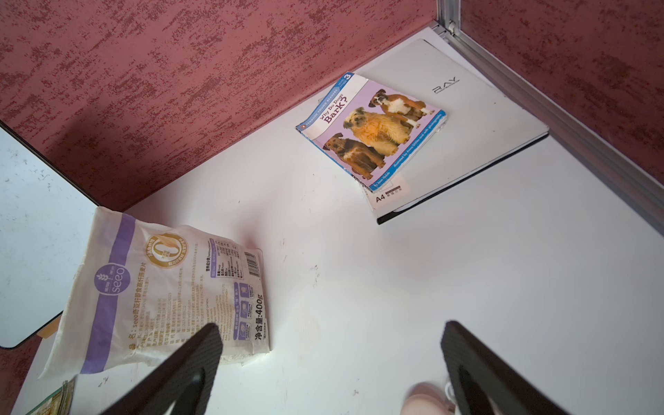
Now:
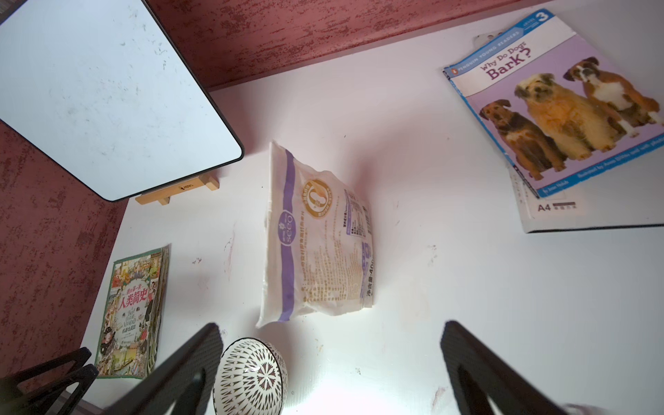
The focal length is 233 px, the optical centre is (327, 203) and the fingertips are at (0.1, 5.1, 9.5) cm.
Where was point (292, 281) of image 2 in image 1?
[110, 328]
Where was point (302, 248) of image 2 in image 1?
[138, 296]
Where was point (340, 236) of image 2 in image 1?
[201, 281]
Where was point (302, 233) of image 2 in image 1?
[140, 282]
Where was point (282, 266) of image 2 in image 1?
[95, 315]
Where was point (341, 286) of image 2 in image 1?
[194, 326]
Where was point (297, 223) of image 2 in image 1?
[133, 274]
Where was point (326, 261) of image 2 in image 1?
[175, 306]
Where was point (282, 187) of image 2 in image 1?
[110, 244]
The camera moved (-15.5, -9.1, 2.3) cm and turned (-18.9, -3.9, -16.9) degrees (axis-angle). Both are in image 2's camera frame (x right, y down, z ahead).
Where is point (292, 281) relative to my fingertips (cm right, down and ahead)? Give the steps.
Same point in image 1: (110, 328)
Lens distortion: small
Without the rotation = (110, 328) rotated by (18.9, 3.9, 16.9) degrees = (138, 182)
Disparity in x = 138 - 292 = -154 px
Pixels from centre = 138 - 327 = -189 px
Depth = (focal length * move right - pixels from centre * move ahead) / disparity = (233 * (-15.5) - (-189) * 2.3) / (-154) = (-3611.5 - (-434.7)) / (-154) = -3176.8 / (-154) = 20.6 cm
Right of the camera: about -3.1 cm
Down from the camera: about 6.4 cm
From the fingertips = (right, down, depth) - fingertips = (-3.1, 6.4, 20.6) - (0.1, 5.1, 9.5) = (-3.2, 1.3, 11.1) cm
Would closing now pinch that exact spot? no
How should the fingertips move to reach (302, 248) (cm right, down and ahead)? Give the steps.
Same point in image 1: (138, 296)
Lens distortion: small
Without the rotation = (138, 296) rotated by (18.9, 3.9, 16.9) degrees = (162, 163)
Disparity in x = 162 - 302 = -140 px
Pixels from centre = 162 - 327 = -165 px
Depth = (focal length * move right - pixels from centre * move ahead) / disparity = (233 * (-15.5) - (-165) * 2.3) / (-140) = (-3611.5 - (-379.5)) / (-140) = -3232 / (-140) = 23.1 cm
Right of the camera: about -2.5 cm
Down from the camera: about 4.2 cm
From the fingertips = (right, down, depth) - fingertips = (-2.5, 4.2, 23.1) - (0.1, 5.1, 9.5) = (-2.6, -0.9, 13.6) cm
Would closing now pinch that exact spot? no
